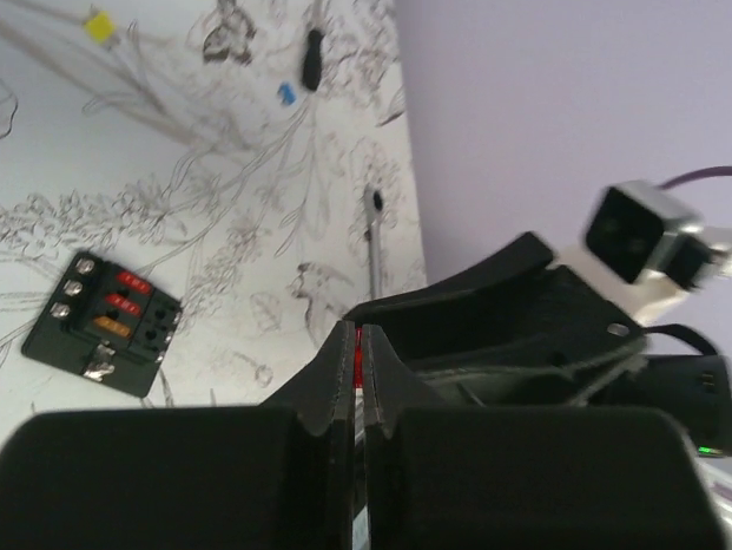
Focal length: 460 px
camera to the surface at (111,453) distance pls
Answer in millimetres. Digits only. 32
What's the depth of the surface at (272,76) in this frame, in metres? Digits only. 0.45
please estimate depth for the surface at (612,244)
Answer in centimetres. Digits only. 24
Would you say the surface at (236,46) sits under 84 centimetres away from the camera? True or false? True
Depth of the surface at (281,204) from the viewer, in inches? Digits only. 18
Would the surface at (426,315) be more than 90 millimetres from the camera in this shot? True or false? True
